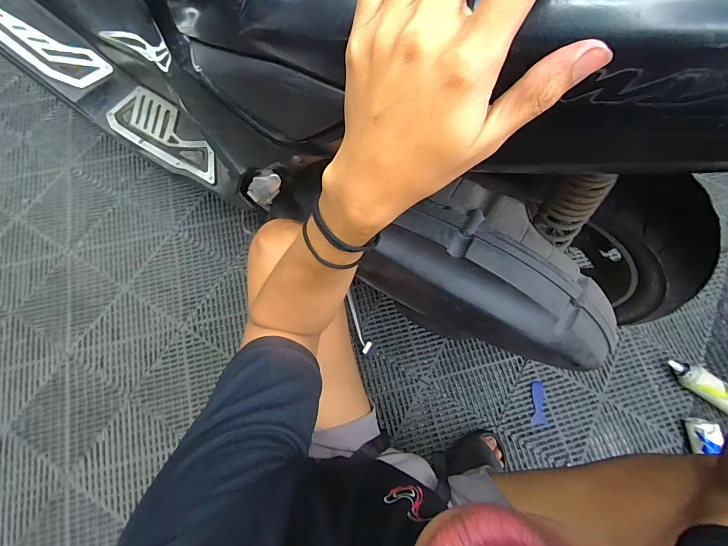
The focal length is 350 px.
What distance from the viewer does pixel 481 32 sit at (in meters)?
0.15

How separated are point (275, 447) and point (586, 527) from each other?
0.40 meters

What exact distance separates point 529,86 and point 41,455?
3.744 feet

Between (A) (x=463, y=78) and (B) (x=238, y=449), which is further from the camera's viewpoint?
(B) (x=238, y=449)

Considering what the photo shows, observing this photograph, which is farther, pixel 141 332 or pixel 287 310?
pixel 141 332

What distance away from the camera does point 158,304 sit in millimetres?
909

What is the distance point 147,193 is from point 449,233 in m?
0.98

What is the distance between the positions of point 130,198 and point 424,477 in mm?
1058

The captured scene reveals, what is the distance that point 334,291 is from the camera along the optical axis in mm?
302

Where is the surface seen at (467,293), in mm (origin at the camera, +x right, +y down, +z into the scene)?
(118, 24, 396)

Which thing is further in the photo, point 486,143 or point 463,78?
point 486,143

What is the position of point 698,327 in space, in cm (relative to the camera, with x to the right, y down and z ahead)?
(89.5, 14.6, 92.6)

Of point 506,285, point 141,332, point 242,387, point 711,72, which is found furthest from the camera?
point 141,332

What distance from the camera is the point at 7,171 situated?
1.02 metres

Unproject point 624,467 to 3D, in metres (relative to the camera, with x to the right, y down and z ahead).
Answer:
(0.320, 0.238, 0.424)

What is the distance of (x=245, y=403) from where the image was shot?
26.1cm

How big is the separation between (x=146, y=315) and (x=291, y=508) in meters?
0.87

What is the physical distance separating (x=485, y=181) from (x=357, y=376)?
0.34 m

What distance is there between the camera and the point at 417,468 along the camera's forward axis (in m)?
0.50

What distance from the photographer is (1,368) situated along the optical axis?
2.768 ft

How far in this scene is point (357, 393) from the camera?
52.2 centimetres

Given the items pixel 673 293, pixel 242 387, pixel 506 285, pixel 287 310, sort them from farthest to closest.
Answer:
1. pixel 673 293
2. pixel 506 285
3. pixel 287 310
4. pixel 242 387

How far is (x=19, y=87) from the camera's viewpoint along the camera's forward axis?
1.12 metres
